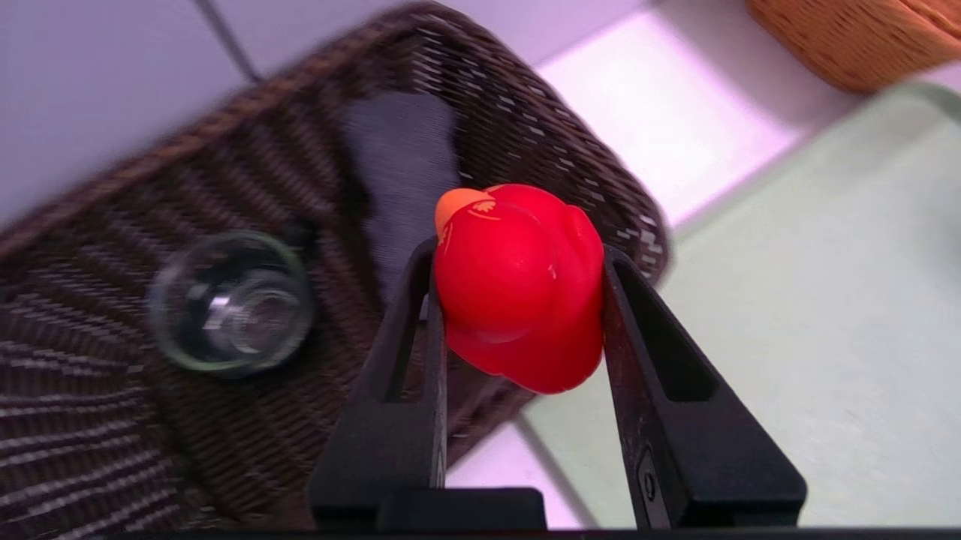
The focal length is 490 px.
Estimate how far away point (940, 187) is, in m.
0.33
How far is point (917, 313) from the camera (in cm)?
29.8
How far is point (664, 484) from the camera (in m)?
0.07
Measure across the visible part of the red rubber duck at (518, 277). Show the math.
Physical size ≈ 4.8 cm
Edge pixels: (517, 384), (520, 184)
Size in pixels = √((520 - 517)² + (384 - 184)²) = 200 px
